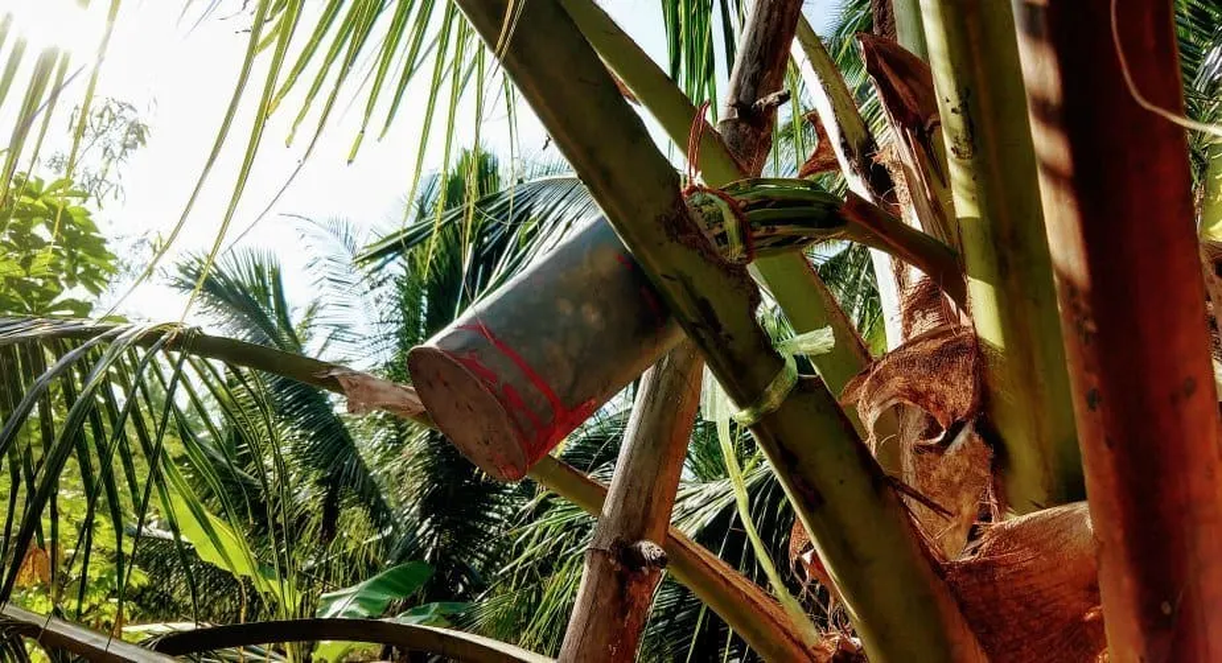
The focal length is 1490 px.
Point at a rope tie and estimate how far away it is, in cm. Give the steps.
Position in the image: (716, 200)
Edge pixels: (692, 118), (743, 263)
Span in pixels = sqrt((743 - 692)**2 + (263 - 118)**2) = 154 px
Real span ~ 15.0 cm
Distance from the camera = focal length * real span / span in pixels = 1490 * 15.0 / 154 = 145.1 cm
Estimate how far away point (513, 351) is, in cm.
139.2
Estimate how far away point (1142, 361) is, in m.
1.23
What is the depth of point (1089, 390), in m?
1.25
